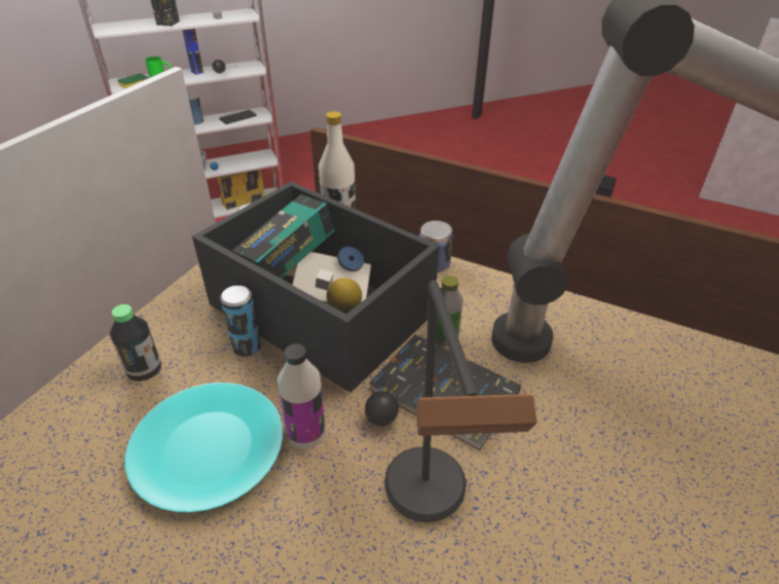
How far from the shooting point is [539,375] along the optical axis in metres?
1.061

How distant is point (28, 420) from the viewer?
97.5cm

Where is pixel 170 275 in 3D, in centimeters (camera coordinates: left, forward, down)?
(58.8, 157.6, -4.3)

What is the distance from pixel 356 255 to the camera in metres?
1.169

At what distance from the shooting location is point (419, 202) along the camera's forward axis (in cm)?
154.4

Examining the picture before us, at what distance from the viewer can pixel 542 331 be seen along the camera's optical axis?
109.7 centimetres

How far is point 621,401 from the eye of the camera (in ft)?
3.333

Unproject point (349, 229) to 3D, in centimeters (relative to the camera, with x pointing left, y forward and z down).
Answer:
(8.2, 119.1, -12.8)

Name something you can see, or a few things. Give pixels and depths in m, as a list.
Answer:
- bottle [301,399]: 0.859 m
- gear [347,263]: 1.149 m

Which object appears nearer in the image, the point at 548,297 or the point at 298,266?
the point at 548,297

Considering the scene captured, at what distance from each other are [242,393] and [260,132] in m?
2.774

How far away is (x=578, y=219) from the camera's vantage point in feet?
2.987

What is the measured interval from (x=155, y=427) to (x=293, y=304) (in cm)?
29.8

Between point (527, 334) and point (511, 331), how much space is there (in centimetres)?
2.9

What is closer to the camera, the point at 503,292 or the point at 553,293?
the point at 553,293

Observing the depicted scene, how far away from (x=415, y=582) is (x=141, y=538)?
1.269ft

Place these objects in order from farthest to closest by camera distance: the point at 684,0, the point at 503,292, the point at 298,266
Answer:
the point at 684,0 > the point at 503,292 > the point at 298,266

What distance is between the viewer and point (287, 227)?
1.107 metres
